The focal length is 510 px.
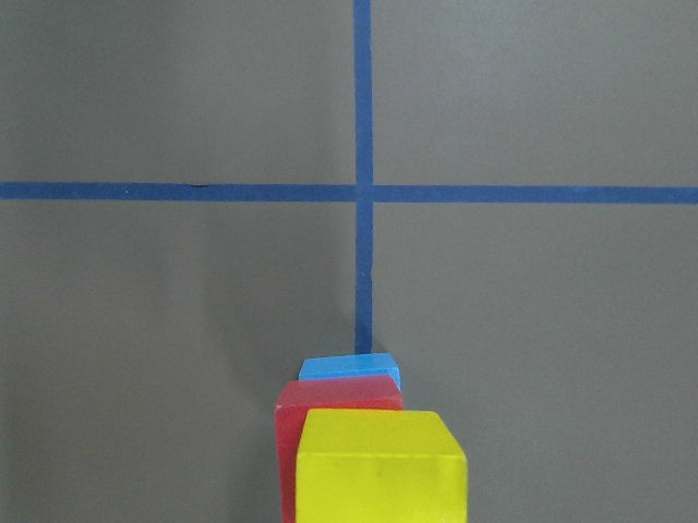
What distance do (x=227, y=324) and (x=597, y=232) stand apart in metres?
0.222

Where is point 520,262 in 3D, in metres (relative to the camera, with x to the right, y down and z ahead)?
(0.100, -0.001, 0.296)

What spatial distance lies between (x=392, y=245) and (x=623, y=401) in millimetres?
164

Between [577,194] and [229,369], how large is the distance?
22.7 centimetres

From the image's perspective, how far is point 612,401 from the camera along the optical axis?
0.296 metres

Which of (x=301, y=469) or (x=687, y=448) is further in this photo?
(x=687, y=448)

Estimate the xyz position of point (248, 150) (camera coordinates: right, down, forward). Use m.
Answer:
(-0.059, -0.066, 0.294)

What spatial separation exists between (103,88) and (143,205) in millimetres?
72

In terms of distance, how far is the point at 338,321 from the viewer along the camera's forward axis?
0.294 metres

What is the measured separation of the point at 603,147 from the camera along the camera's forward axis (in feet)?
0.975

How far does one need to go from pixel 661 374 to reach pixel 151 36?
0.358 metres

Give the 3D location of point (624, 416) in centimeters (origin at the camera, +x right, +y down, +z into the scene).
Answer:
(16.1, 9.0, 29.6)

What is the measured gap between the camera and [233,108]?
0.294 metres

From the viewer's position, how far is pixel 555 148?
0.297 meters

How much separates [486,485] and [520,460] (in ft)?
0.081

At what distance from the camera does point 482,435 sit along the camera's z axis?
0.295m

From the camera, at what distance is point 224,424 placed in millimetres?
293

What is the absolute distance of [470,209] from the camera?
296 millimetres

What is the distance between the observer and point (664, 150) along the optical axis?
0.977 feet

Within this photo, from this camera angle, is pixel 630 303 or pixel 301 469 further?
pixel 630 303
